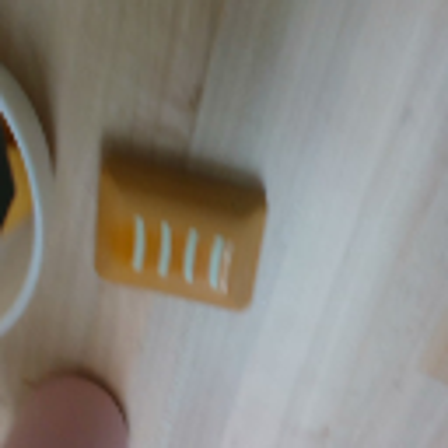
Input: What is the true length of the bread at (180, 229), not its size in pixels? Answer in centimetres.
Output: approx. 8.7 centimeters
